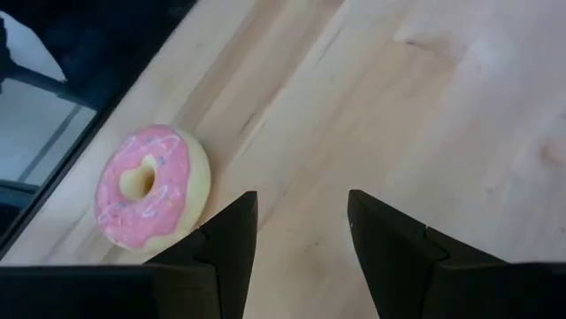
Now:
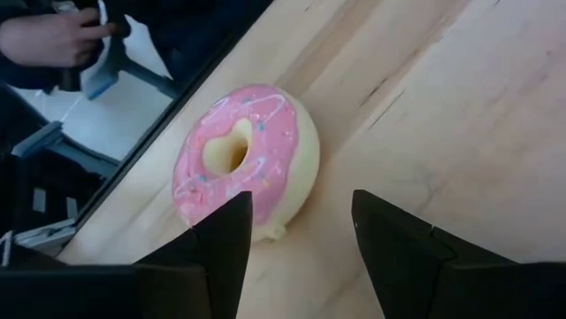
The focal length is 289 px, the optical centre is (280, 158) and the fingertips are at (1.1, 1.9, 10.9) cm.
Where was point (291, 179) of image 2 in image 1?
[187, 200]
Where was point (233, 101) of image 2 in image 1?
[140, 140]
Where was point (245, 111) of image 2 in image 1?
[149, 148]
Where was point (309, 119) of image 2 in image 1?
[200, 148]
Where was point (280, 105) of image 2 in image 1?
[176, 144]
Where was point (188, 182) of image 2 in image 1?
[109, 209]
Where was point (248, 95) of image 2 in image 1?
[150, 135]
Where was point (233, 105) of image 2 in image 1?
[140, 144]
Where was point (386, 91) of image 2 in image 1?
[256, 121]
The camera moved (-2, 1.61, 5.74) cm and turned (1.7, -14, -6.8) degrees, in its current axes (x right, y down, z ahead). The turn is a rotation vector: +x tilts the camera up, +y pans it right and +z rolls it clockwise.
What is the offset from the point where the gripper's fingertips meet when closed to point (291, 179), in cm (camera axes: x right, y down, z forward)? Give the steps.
In image 1: (187, 200)
Lens distortion: small
With the camera's turn undone = (187, 200) rotated by (-1.7, 14, 6.8) degrees = (256, 200)
Parallax in x = 256 − 291 = -35 px
Pixels from centre = 256 − 280 = -24 px
Depth = (focal length × move right − pixels from centre × move ahead) ÷ parallax = (289 × (-2) − (-24) × 5.74) ÷ (-35) = (-578 − (-137.76)) ÷ (-35) = -440.24 ÷ (-35) = 12.6 cm
Right of the camera = (x − centre x) × depth ÷ focal length = (291 − 280) × 12.6 ÷ 289 = 0.5 cm
Down from the camera = (y − centre y) × depth ÷ focal length = (179 − 158) × 12.6 ÷ 289 = 0.9 cm
Offset = (right, down, depth) − fingertips = (0.5, 0.9, 12.6) − (1.1, 1.9, 10.9) = (-0.6, -1.0, 1.7) cm
Would the fingertips close on that exact spot? no
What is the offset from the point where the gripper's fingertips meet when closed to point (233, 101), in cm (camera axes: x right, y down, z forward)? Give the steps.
In image 1: (140, 140)
Lens distortion: small
With the camera's turn undone = (140, 140) rotated by (-1.7, 14, 6.8) degrees = (222, 139)
Parallax in y = 139 − 101 = 38 px
Pixels from centre = 139 − 158 = -19 px
Depth = (focal length × move down − pixels from centre × move ahead) ÷ parallax = (289 × 1.61 − (-19) × 5.74) ÷ 38 = (465.29 − (-109.06)) ÷ 38 = 574.35 ÷ 38 = 15.1 cm
Right of the camera = (x − centre x) × depth ÷ focal length = (233 − 280) × 15.1 ÷ 289 = -2.5 cm
Down from the camera = (y − centre y) × depth ÷ focal length = (101 − 158) × 15.1 ÷ 289 = -3.0 cm
Offset = (right, down, depth) − fingertips = (-2.5, -3.0, 15.1) − (1.1, 1.9, 10.9) = (-3.6, -4.9, 4.2) cm
Would the fingertips close on that exact spot? no
